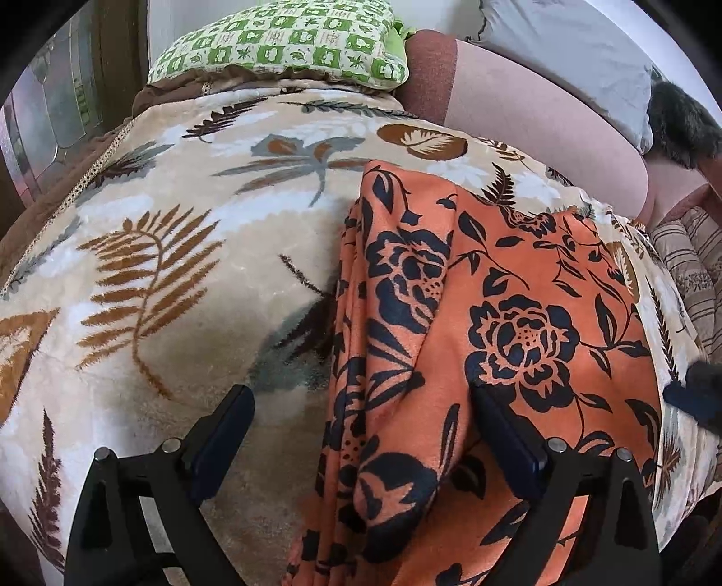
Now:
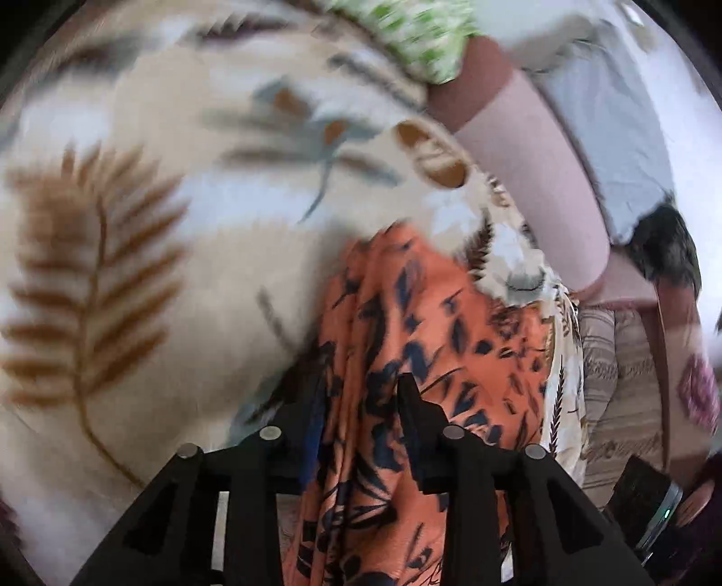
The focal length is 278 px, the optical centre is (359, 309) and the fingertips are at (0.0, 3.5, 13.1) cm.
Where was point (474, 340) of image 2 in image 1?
[494, 235]
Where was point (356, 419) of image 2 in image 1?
[359, 295]
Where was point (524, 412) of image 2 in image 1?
[595, 295]
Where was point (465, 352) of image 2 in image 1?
[483, 241]
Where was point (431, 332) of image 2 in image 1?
[434, 222]
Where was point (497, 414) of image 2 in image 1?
[551, 296]
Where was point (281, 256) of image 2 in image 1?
[295, 231]
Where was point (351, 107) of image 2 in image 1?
[332, 130]
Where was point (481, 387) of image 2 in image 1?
[516, 275]
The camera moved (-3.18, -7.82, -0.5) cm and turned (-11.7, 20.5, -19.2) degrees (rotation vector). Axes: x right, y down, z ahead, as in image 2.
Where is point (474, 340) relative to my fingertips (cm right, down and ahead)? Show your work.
Same point in image 1: (494, 235)
Lens distortion: noticeable, but triangulation still works here
Corrected for the turn = (494, 235) rotated by (11.7, -20.5, 19.2) degrees = (415, 214)
Parallax in y = 214 - 340 = -126 px
Pixels from centre = 214 - 309 = -95 px
Depth = (focal length * move down - pixels from centre * move ahead) / parallax = (278 * (-7.82) - (-95) * (-0.5)) / (-126) = (-2173.96 - 47.5) / (-126) = -2221.46 / (-126) = 17.6 cm
Right of the camera ~ 7.8 cm
Down from the camera ~ 2.1 cm
From the fingertips = (right, down, depth) - fingertips = (7.8, 2.1, 17.6) - (0.0, 3.5, 13.1) = (7.8, -1.4, 4.5) cm
Between the fingers? no
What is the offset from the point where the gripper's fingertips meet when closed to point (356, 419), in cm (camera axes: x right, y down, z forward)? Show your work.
Same point in image 1: (359, 295)
Lens distortion: small
Corrected for the turn = (359, 295) rotated by (11.7, -20.5, 19.2) degrees = (270, 217)
Parallax in y = 217 - 419 = -202 px
Pixels from centre = 217 - 309 = -92 px
Depth = (focal length * move down - pixels from centre * move ahead) / parallax = (278 * (-7.82) - (-92) * (-0.5)) / (-202) = (-2173.96 - 46) / (-202) = -2219.96 / (-202) = 11.0 cm
Right of the camera ~ -0.1 cm
Down from the camera ~ 4.6 cm
From the fingertips = (right, down, depth) - fingertips = (-0.1, 4.6, 11.0) - (0.0, 3.5, 13.1) = (-0.1, 1.1, -2.1) cm
Between the fingers? yes
